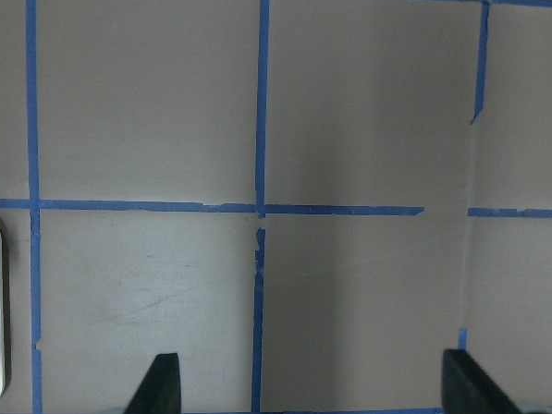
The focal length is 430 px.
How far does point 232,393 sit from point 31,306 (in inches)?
9.52

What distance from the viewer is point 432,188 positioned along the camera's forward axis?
0.49 m

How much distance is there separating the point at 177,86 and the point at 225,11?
9.4 centimetres

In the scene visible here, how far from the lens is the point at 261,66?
18.28 inches

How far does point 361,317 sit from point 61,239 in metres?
0.34

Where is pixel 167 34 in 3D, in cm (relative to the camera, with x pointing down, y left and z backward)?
(-18.3, 11.5, -45.5)

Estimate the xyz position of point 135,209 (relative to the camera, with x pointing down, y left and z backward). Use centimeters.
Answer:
(0.3, 15.3, -46.7)

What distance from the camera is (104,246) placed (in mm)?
468

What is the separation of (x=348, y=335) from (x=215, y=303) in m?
0.16

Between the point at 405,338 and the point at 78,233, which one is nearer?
the point at 78,233

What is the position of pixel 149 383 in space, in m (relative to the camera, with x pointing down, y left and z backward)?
(0.051, 0.037, -0.124)

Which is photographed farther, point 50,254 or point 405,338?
point 405,338

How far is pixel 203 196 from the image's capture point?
471mm

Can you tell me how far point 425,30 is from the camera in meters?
0.47

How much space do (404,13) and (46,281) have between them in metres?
0.49

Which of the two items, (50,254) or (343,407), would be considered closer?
(50,254)

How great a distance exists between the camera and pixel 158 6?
451 mm

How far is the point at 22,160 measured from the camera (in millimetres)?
454

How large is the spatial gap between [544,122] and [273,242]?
0.34 m

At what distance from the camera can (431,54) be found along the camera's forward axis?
477 mm

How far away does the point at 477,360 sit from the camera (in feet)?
1.67
